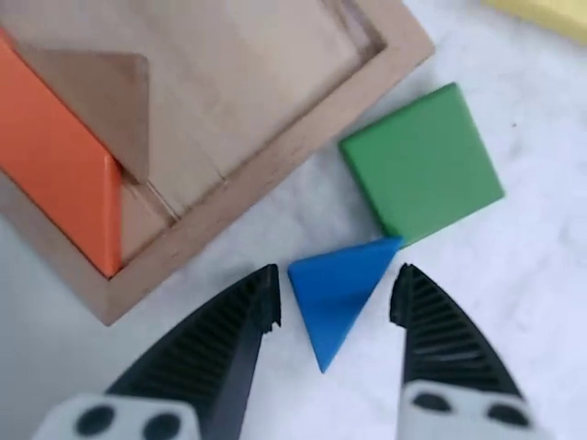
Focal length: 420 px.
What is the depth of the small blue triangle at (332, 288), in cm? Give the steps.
Physical span ~ 2.5 cm
Edges: (292, 264), (363, 306)
Span in the image = sqrt((363 - 292)**2 + (306 - 264)**2) = 82 px
Distance from the camera = focal length * physical span / span in the image = 420 * 2.5 / 82 = 12.8 cm
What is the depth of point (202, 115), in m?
0.127
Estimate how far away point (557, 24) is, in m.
0.122
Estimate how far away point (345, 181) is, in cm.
12.9
